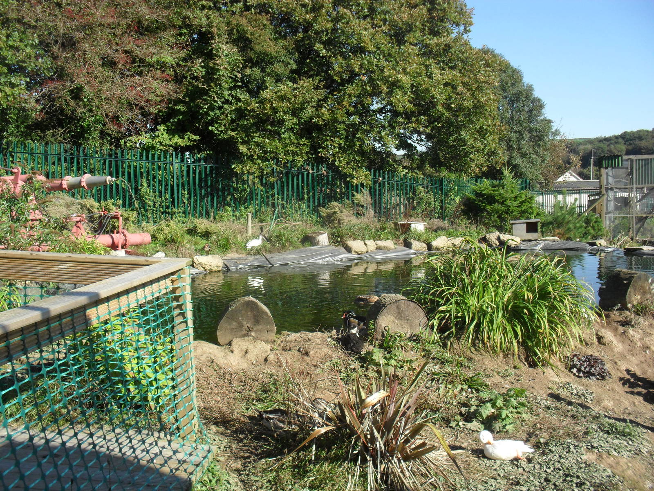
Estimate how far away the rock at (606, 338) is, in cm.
600.0
